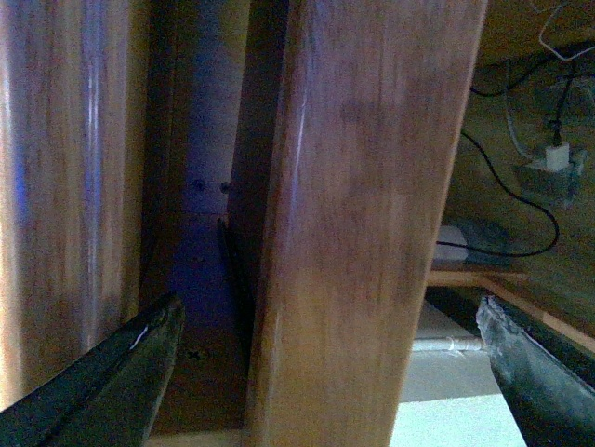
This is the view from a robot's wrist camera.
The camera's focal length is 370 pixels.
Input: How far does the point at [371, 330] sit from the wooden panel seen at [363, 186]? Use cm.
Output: approx 4.0 centimetres
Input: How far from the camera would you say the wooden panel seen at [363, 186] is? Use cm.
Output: About 9.2 centimetres from the camera.
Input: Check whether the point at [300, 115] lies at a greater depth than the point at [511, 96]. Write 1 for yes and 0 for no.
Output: 0
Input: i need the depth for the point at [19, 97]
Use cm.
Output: Maybe 6.8 centimetres.
